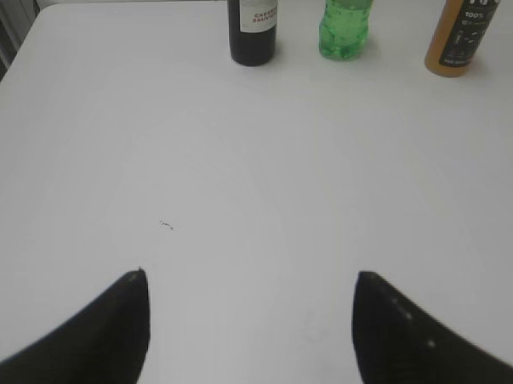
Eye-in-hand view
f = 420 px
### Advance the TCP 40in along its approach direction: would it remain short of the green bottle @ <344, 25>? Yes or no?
no

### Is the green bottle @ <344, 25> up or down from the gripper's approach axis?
up

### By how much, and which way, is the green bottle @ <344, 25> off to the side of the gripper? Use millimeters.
113mm to the right

